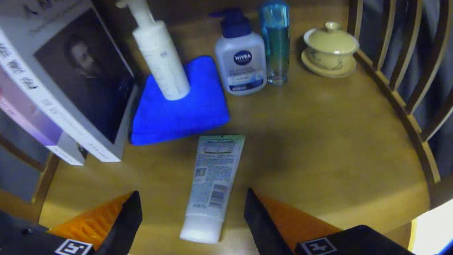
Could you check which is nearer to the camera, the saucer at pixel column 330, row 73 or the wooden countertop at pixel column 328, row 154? the wooden countertop
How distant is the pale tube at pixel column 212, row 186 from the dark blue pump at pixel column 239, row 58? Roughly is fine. 17 centimetres
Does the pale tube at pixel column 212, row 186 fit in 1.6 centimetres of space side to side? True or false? false
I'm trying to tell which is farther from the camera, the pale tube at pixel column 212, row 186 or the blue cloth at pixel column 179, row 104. the blue cloth
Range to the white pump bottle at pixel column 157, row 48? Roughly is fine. 25 centimetres
